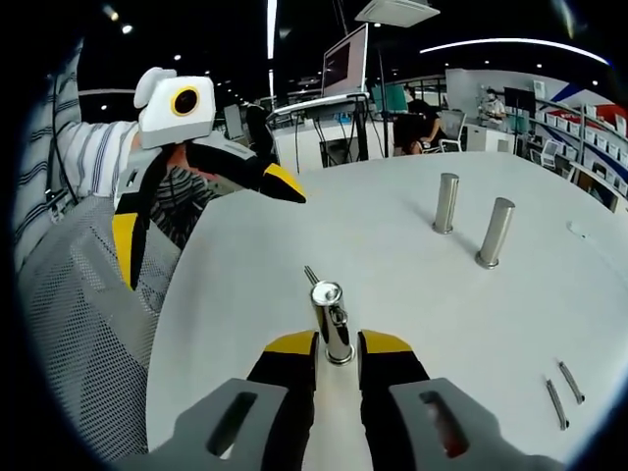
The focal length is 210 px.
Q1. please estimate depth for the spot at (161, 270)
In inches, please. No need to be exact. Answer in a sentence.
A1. The distance between the lens and the spot at (161, 270) is 8 inches.

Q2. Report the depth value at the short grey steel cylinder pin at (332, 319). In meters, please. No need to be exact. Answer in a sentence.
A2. The camera is separated from the short grey steel cylinder pin at (332, 319) by 0.09 meters.

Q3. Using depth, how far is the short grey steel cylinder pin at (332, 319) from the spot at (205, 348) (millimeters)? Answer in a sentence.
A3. The distance of the short grey steel cylinder pin at (332, 319) from the spot at (205, 348) is about 113 millimeters.

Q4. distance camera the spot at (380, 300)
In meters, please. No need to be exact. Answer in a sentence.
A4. The spot at (380, 300) lies at roughly 0.15 meters from the camera.

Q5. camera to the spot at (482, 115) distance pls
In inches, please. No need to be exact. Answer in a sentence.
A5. The spot at (482, 115) appears at a camera distance of 123 inches.

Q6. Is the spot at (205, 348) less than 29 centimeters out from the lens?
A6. Yes

